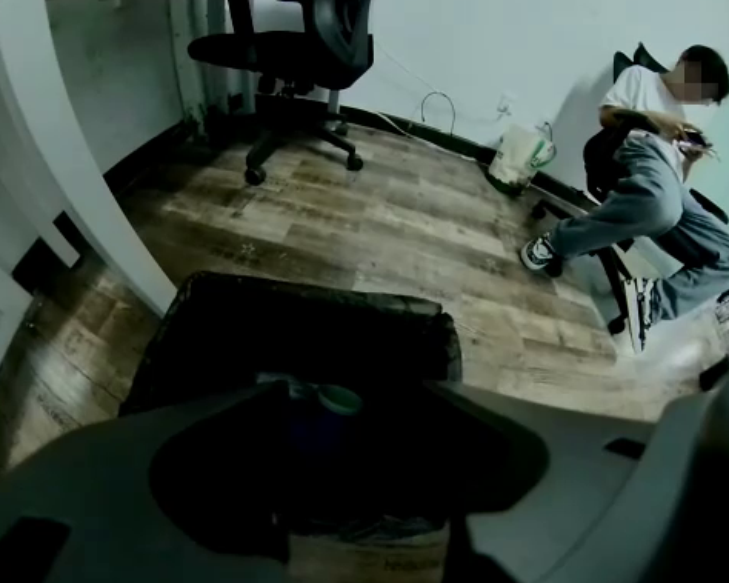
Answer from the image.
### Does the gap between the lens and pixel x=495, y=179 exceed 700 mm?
Yes.

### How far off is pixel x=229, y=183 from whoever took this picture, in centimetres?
From the lens, pixel x=229, y=183 is about 68.8 cm away.

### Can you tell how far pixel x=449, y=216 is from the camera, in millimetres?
From the viewpoint of this photo, pixel x=449, y=216 is 830 mm away.

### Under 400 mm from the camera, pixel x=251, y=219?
No.

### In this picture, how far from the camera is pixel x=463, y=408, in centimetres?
In this image, the depth of pixel x=463, y=408 is roughly 7.2 cm.

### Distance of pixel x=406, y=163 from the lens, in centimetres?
Pixel x=406, y=163 is at a depth of 98.8 cm.

